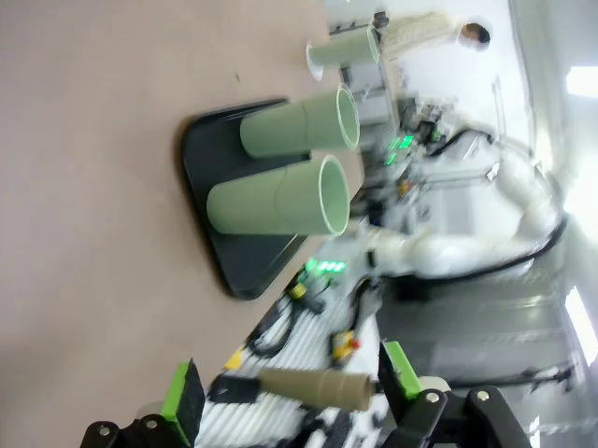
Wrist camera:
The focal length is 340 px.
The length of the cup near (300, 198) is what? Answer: 16.2 centimeters.
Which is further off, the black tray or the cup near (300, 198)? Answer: The black tray.
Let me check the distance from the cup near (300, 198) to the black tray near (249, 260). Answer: 18.1 centimeters.
